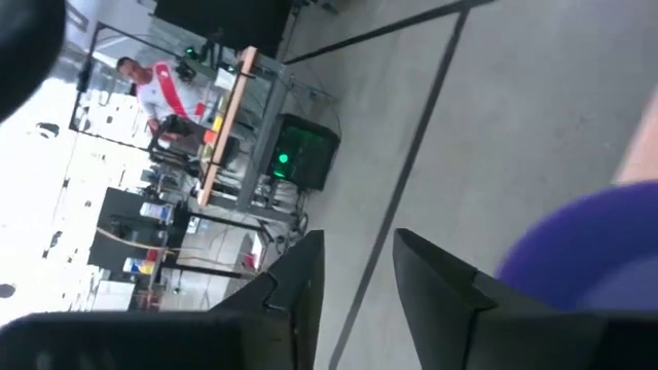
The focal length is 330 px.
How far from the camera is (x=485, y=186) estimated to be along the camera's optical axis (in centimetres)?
120.3

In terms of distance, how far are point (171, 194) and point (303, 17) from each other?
7.398 feet

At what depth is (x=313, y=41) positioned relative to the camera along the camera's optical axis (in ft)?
9.953

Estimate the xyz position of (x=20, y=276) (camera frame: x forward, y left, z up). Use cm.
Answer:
(252.6, 238.7, -67.9)

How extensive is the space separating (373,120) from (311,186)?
55.4 cm

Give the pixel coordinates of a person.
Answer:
(165, 87)

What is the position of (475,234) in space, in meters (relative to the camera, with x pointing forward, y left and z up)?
(1.180, -0.512, -0.165)

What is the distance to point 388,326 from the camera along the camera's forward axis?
4.588ft

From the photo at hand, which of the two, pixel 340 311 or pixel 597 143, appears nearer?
pixel 597 143

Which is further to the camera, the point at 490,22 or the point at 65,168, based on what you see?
the point at 65,168

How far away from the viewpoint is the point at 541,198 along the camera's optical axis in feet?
3.364

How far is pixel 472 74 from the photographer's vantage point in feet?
4.601

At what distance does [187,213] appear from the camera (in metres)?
2.518

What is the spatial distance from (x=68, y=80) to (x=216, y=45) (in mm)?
1199

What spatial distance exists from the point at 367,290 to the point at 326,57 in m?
1.962

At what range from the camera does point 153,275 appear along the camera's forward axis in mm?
2538

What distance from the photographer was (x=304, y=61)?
2.891m

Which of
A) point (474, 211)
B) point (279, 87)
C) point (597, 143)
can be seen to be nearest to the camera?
point (597, 143)
